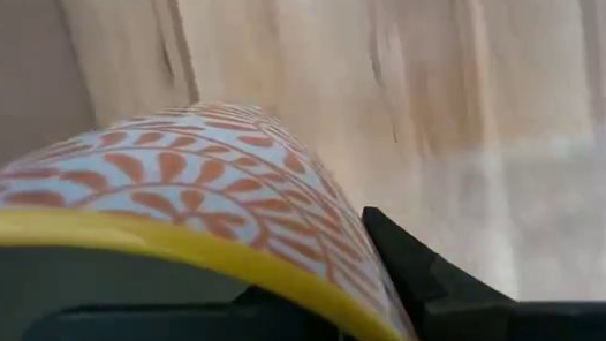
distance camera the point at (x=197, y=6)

26.5 centimetres.

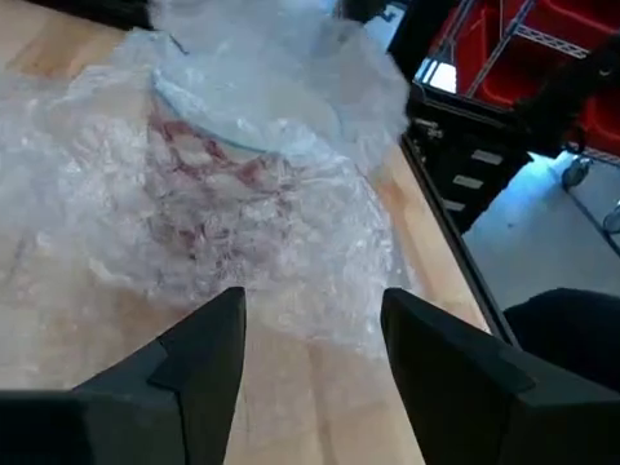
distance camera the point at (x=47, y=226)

22.0 centimetres.

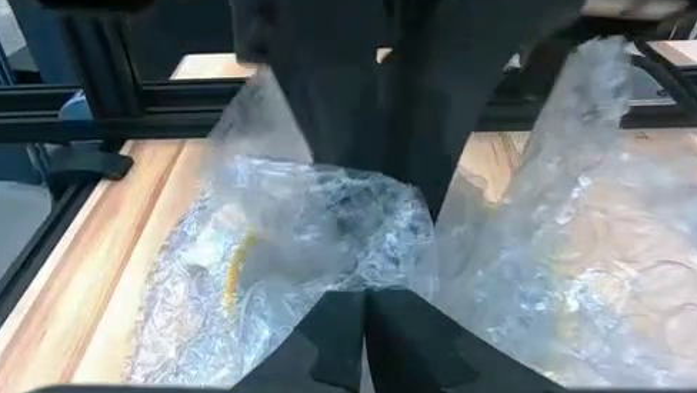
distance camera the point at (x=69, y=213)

29.7 centimetres.

